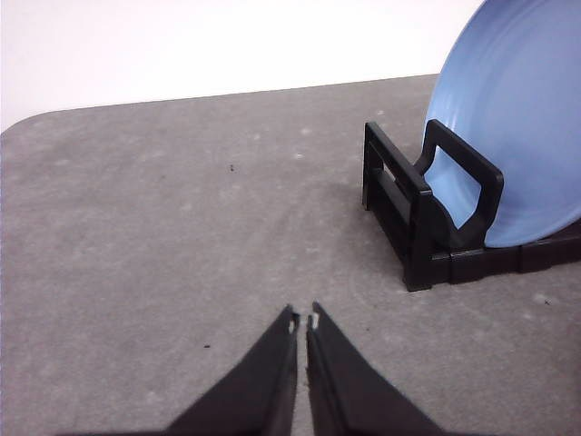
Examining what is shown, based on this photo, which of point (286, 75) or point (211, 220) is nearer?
point (211, 220)

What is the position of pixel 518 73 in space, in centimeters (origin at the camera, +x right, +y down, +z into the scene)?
(16.4, -10.9, 31.5)

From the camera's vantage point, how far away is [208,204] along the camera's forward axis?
40.0cm

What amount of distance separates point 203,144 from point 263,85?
0.727 ft

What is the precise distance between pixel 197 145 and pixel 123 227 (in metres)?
0.18

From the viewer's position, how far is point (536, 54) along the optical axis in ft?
0.98

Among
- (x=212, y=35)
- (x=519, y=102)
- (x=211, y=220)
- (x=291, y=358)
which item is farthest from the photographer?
(x=212, y=35)

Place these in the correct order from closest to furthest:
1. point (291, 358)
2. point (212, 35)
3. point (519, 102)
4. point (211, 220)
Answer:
point (291, 358)
point (519, 102)
point (211, 220)
point (212, 35)

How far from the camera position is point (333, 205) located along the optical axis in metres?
0.38

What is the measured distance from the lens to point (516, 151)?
306mm

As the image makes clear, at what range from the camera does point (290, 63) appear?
678 millimetres

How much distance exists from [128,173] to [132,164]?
2.3 centimetres

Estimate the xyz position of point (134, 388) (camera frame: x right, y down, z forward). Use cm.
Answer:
(-9.5, 9.8, 23.6)

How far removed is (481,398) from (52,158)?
1.754 feet

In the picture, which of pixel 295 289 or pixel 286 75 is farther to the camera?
pixel 286 75

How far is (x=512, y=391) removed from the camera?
22.0cm

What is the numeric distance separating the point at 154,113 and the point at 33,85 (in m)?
0.21

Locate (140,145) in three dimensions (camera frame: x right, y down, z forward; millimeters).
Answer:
(-209, -92, 536)

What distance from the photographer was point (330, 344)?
98 mm

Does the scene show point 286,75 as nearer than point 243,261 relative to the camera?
No

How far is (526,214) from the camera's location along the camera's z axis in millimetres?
280

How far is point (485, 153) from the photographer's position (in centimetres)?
33.5

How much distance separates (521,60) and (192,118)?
0.44 m
